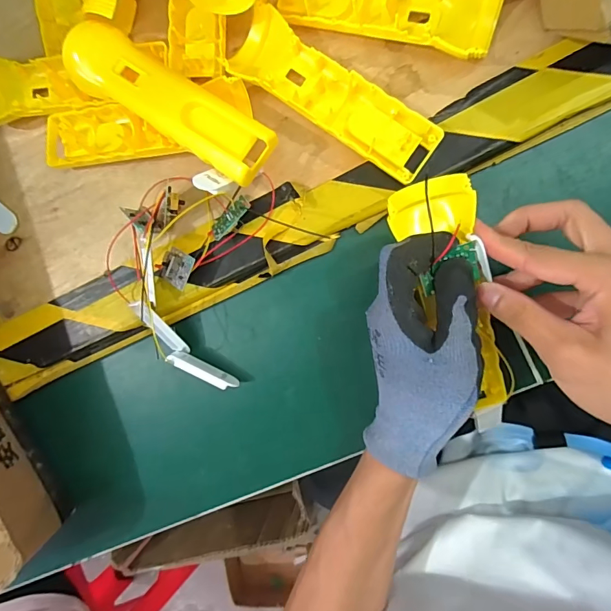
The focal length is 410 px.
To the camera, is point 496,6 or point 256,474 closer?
point 496,6

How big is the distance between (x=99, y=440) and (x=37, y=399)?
0.213 feet

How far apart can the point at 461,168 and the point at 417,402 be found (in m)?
0.16

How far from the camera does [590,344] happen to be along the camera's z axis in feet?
0.68

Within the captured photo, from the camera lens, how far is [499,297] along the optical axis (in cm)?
24.2

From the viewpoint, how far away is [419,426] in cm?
25.3

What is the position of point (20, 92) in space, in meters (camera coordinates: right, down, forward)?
(-0.234, -0.175, 0.338)

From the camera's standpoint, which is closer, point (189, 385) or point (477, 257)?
point (477, 257)

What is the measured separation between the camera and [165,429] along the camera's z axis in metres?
0.36

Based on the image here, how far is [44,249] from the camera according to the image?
0.35 metres

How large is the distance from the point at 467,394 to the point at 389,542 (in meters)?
0.13

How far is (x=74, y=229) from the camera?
1.122 feet

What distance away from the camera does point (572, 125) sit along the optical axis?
0.28 meters

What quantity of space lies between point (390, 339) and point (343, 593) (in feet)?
0.62

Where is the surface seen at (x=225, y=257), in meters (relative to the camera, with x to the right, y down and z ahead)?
(-0.062, -0.037, 0.323)

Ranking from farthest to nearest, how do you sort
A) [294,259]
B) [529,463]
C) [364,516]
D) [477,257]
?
[529,463]
[294,259]
[364,516]
[477,257]

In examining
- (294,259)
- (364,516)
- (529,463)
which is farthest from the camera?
(529,463)

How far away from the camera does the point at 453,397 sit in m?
0.24

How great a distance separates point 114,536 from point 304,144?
0.37 m

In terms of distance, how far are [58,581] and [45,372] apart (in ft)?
1.79

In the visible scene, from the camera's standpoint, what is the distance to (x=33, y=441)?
0.36 metres

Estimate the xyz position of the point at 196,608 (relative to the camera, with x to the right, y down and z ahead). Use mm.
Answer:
(-307, 858, 1205)

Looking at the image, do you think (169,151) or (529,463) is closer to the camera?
(169,151)
